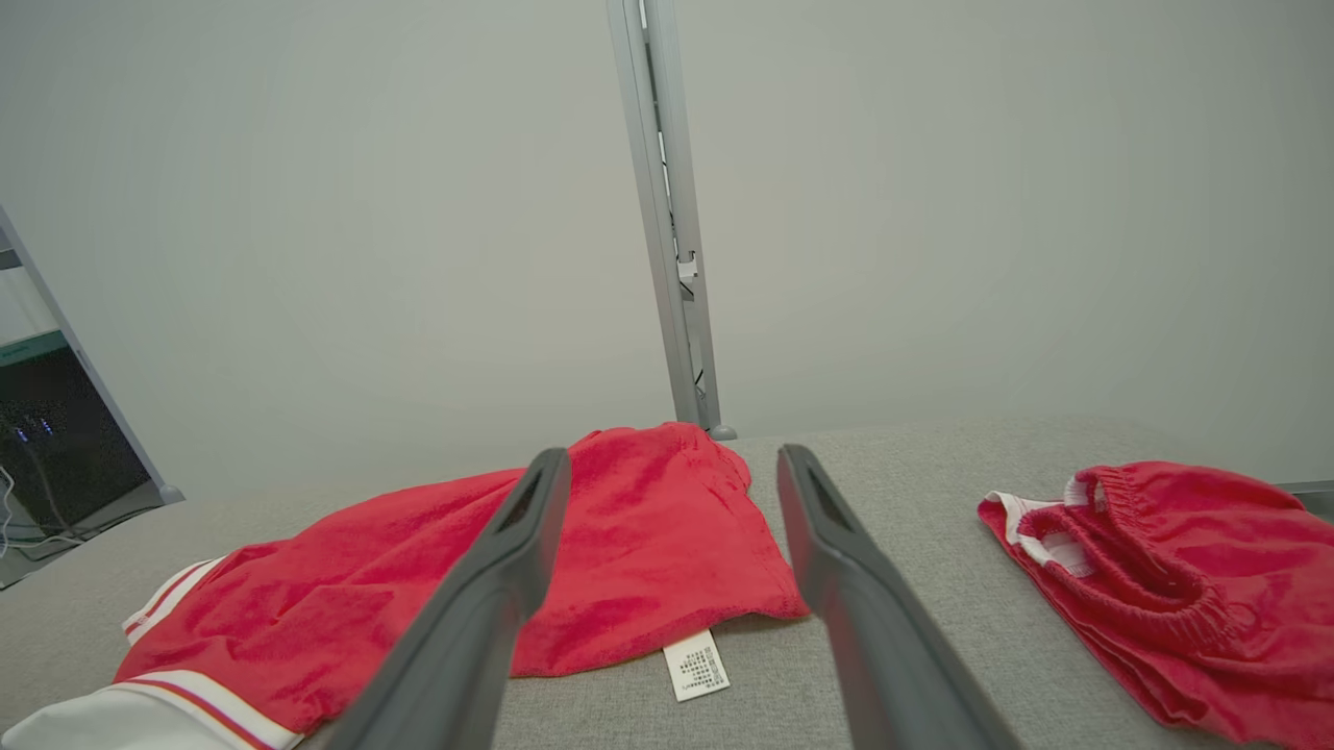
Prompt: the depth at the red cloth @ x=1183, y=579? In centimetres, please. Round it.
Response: 20 centimetres from the camera.

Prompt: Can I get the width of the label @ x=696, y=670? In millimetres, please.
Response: It's about 24 millimetres across.

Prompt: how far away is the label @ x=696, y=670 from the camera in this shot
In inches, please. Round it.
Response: Maybe 9 inches.

